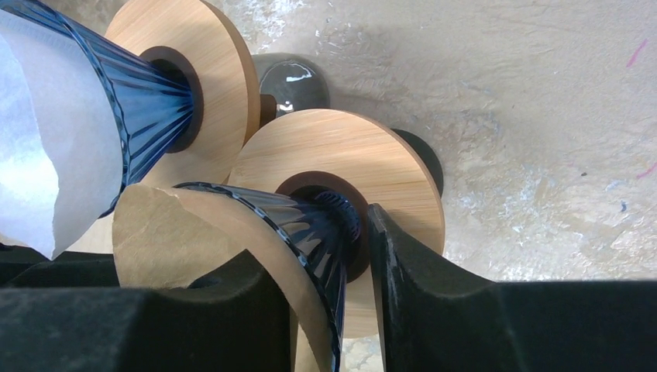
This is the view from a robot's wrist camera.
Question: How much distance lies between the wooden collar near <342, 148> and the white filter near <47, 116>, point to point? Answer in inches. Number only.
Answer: 4.1

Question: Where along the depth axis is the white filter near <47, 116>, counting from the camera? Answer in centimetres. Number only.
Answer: 10.7

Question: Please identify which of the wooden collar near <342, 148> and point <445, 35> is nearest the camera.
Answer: wooden collar near <342, 148>

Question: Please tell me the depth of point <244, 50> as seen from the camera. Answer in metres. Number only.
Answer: 0.173

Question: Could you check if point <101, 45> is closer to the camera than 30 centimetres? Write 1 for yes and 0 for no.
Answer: 1

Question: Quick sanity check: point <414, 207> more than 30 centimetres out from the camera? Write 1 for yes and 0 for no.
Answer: 0

